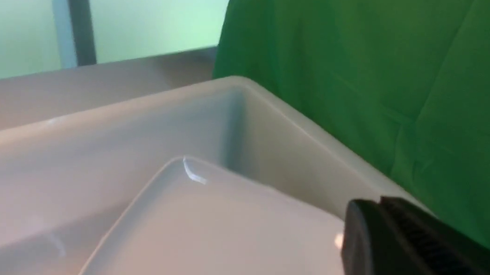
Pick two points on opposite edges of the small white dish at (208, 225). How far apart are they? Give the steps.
True size ~ 23.7 cm
Edge pixels: (120, 217), (337, 217)
Size in pixels = 337 - 120 = 217 px
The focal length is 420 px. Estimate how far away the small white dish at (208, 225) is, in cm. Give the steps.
Depth = focal length * true size / size in pixels = 420 * 23.7 / 217 = 45.9 cm
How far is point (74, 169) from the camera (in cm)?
46.5
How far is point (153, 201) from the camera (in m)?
0.476
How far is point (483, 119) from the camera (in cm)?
35.1
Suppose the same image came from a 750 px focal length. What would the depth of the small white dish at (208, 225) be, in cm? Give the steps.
Depth = focal length * true size / size in pixels = 750 * 23.7 / 217 = 81.9 cm
